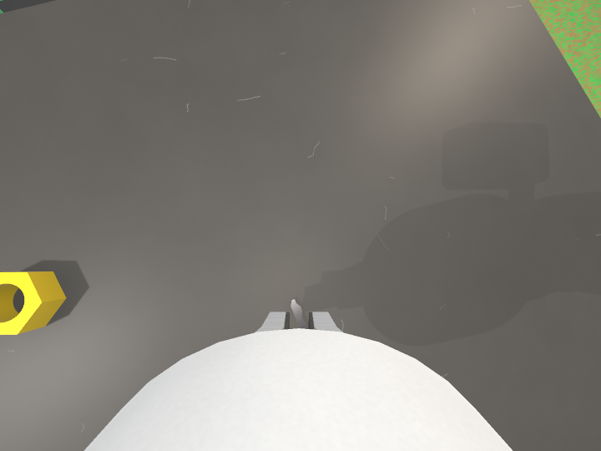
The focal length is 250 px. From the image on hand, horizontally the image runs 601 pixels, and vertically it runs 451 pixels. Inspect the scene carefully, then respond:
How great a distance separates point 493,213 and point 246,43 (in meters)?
0.233

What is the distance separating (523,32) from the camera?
23.0cm

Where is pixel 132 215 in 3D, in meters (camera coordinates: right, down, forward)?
(-0.110, -0.007, 0.164)

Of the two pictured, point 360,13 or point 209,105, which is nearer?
point 209,105

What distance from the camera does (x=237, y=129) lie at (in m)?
0.182

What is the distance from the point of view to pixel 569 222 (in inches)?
8.11

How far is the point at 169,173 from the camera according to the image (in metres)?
0.171

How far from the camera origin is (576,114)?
22.4 centimetres

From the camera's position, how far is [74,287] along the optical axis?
15.4 centimetres

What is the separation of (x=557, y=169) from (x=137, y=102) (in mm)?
335

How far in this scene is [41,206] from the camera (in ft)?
0.519

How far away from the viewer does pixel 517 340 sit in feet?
0.607

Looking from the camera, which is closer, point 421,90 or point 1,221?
point 1,221

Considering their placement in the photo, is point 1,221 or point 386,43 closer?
point 1,221

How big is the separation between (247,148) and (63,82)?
13.1 centimetres

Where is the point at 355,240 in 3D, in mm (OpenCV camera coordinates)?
(39, 11, 181)

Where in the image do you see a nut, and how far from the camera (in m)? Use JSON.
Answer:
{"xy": [37, 301], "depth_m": 0.136}

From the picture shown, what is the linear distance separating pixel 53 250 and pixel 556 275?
357mm
